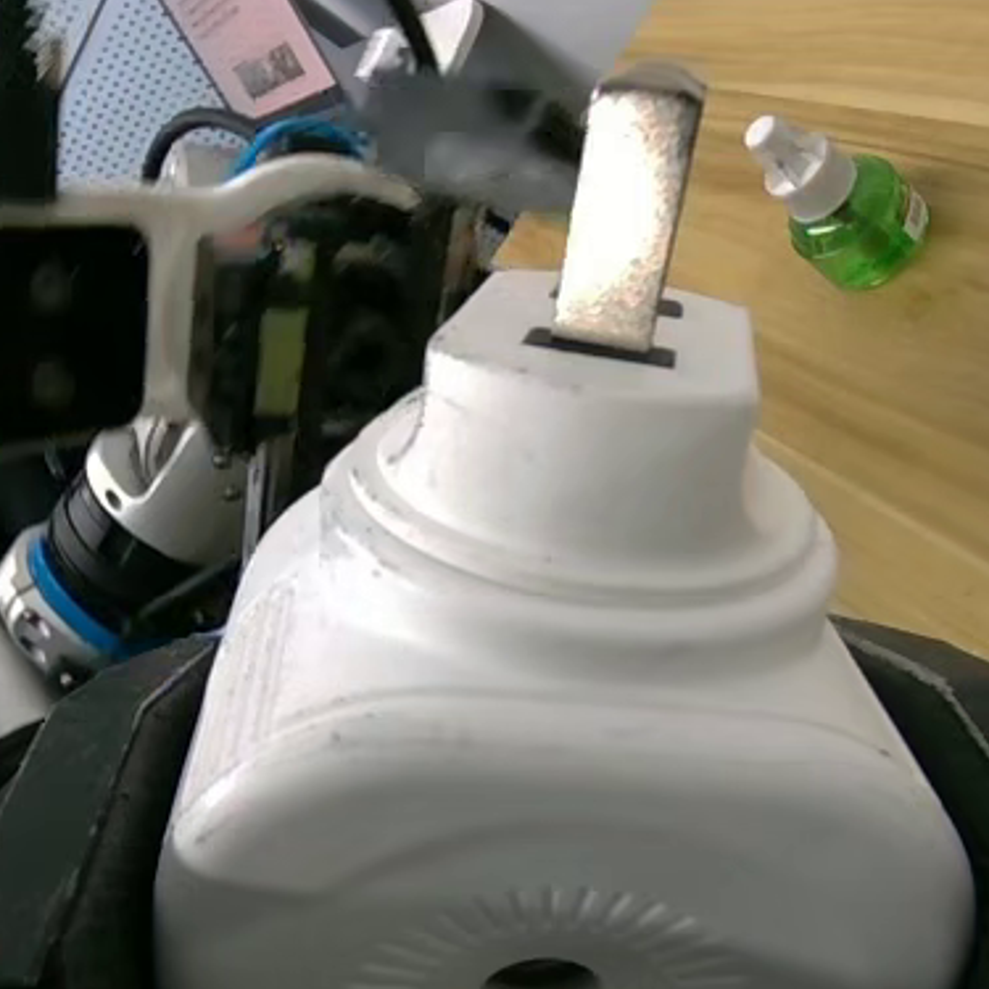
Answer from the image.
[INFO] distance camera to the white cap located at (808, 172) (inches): 15
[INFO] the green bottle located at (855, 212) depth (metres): 0.38
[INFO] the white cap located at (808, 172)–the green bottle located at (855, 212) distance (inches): 1
